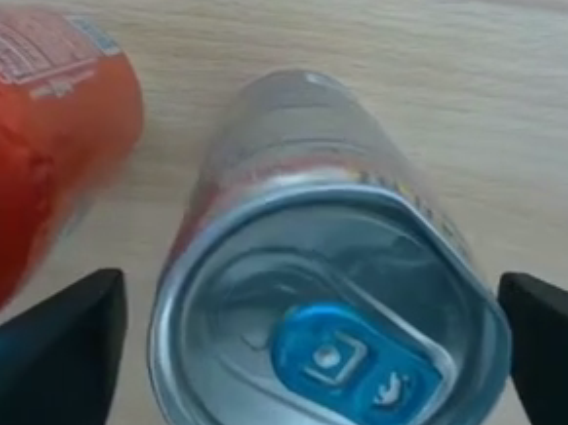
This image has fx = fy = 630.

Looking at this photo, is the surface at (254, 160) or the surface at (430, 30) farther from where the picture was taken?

the surface at (430, 30)

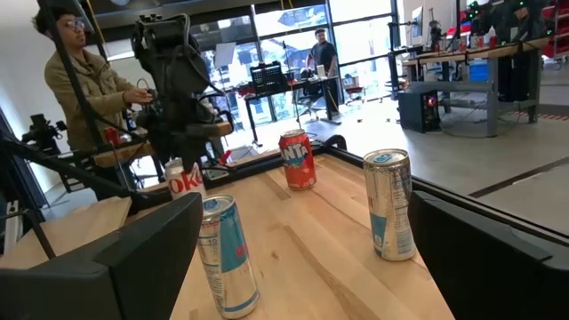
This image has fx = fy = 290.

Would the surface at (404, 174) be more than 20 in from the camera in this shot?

nope

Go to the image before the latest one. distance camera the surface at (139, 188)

approx. 8.7 in

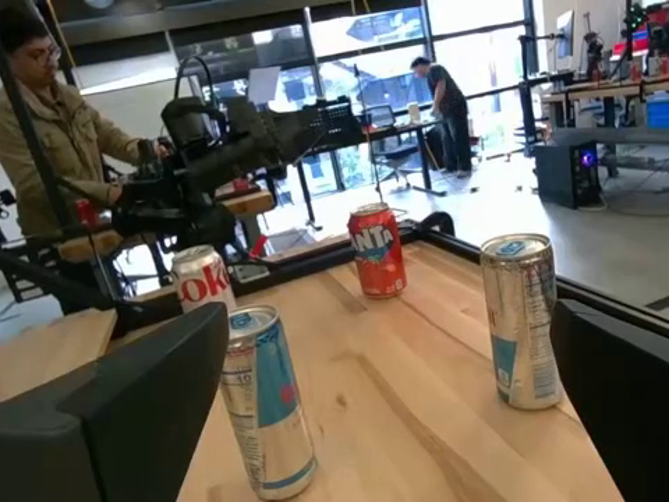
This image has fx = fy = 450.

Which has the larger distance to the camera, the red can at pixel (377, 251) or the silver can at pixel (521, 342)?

the red can

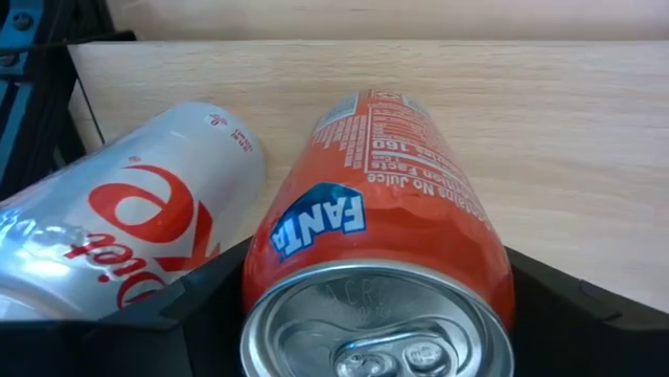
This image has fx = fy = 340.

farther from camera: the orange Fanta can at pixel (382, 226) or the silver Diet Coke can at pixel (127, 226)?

the silver Diet Coke can

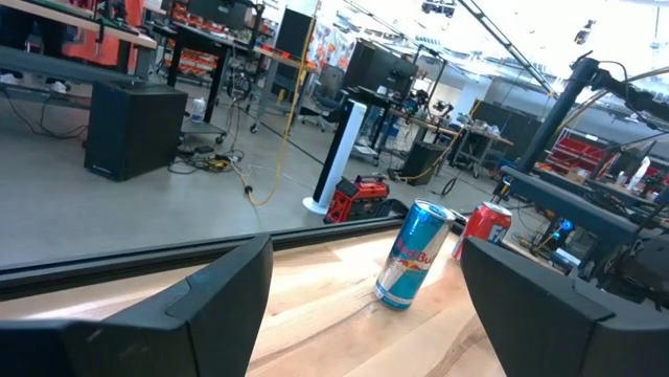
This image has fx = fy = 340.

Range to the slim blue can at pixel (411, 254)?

approx. 15.4 in

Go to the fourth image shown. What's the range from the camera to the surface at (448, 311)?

approx. 2.5 in

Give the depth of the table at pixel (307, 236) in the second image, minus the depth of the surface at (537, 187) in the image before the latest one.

11.2 in

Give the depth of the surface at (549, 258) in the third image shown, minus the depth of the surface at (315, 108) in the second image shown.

-158.3 in

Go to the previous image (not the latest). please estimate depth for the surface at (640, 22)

approx. 6.8 in

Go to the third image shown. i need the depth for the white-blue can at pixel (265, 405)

approx. 11.9 in

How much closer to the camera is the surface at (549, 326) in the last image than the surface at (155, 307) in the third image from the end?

25.8 in

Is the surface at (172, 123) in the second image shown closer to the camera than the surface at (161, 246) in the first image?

nope

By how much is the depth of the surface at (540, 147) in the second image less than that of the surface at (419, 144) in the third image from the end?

62.0 in

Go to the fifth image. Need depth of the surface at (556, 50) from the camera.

approx. 161.7 in

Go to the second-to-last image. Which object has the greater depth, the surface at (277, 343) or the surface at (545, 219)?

the surface at (545, 219)

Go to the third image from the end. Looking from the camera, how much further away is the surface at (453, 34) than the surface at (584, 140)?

approx. 46.6 in

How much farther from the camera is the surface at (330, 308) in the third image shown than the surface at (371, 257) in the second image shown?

10.0 in

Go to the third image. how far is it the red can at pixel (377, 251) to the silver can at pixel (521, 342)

approx. 11.4 in

